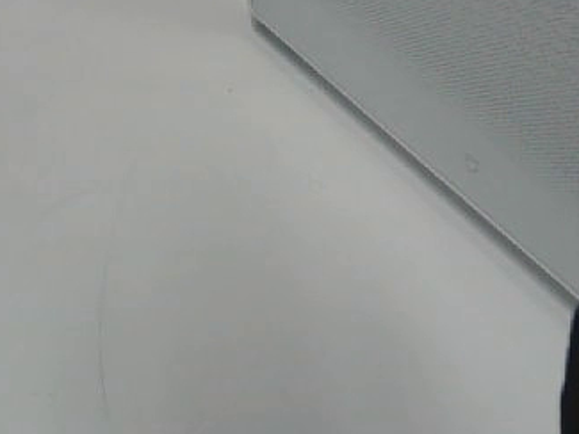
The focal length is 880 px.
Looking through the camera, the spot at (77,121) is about 48.8 cm away.
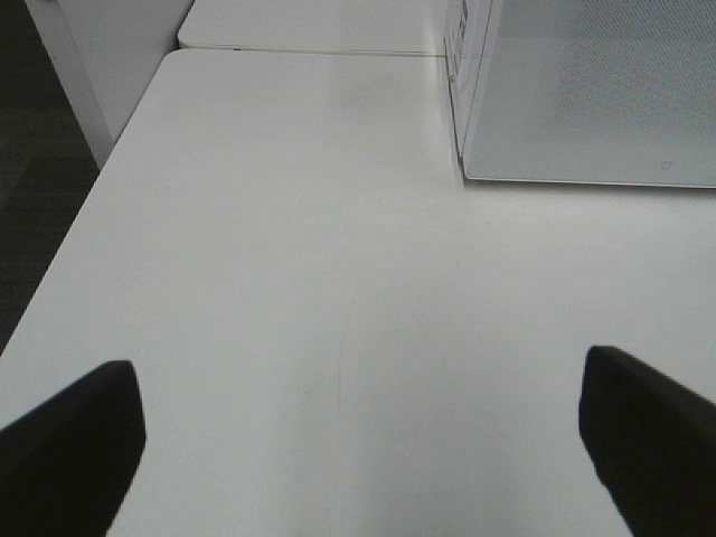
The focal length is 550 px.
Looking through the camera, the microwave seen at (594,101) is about 45.1 cm away.
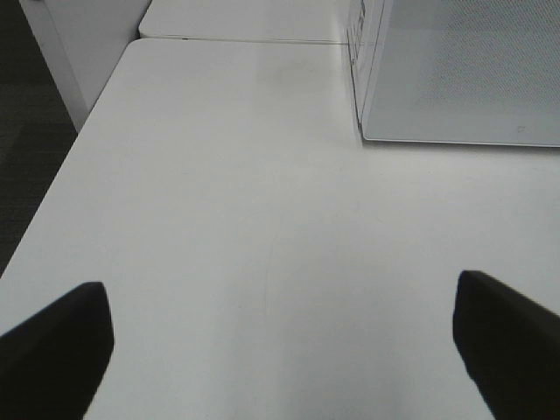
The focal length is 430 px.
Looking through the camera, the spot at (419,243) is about 43.1 cm away.
